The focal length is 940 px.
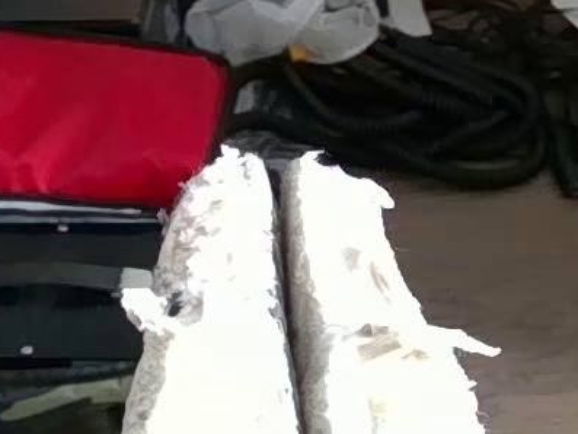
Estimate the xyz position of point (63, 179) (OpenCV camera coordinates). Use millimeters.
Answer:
(-220, -35, 896)

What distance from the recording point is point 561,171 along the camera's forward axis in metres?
1.110

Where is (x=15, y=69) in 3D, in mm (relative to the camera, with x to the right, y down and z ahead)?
(-277, -148, 930)

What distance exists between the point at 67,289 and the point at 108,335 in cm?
6.8

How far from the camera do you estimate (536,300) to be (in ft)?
3.233

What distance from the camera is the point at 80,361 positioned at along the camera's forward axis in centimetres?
76.2

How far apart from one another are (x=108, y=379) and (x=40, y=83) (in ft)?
1.113

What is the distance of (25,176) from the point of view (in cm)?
90.0

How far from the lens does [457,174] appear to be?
1106 mm

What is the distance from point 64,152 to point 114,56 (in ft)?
0.357

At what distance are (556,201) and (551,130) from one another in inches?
3.92

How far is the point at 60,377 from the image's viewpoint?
0.733 m

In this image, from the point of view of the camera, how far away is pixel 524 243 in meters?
1.046

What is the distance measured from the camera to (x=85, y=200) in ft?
2.931

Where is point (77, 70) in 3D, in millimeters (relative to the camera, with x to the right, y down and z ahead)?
(-211, -144, 922)

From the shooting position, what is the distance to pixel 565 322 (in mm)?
965
